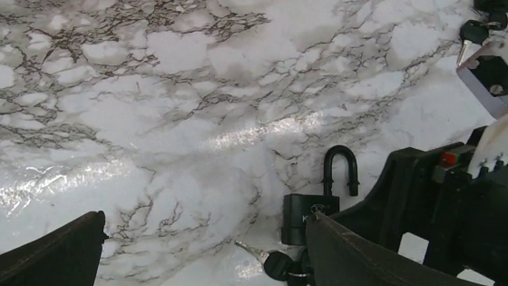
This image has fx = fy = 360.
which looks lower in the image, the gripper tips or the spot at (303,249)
The spot at (303,249).
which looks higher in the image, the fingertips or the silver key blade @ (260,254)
The fingertips.
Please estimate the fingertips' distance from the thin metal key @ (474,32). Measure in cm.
Around 43.9 centimeters.
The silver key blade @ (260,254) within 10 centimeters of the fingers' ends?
Nope.
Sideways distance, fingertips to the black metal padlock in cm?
8.1 centimeters right.
